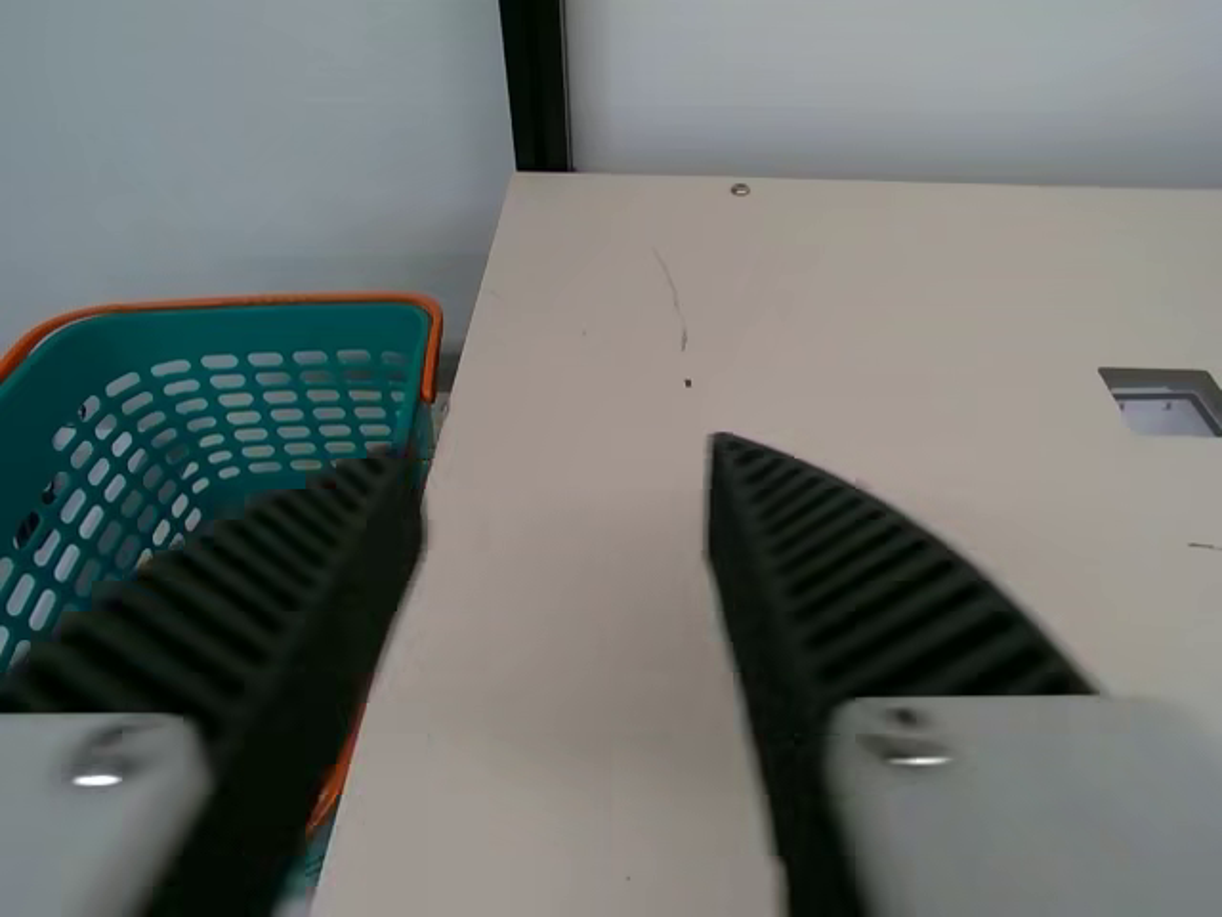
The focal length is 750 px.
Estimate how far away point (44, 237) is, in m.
0.670
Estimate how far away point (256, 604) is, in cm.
9.1
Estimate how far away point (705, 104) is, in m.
0.560
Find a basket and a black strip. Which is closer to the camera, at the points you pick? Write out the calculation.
Basket: pixel (149, 415), depth ≈ 56.7 cm
Black strip: pixel (548, 81), depth ≈ 51.4 cm
Compare the depths: 51.4 < 56.7
Answer: black strip
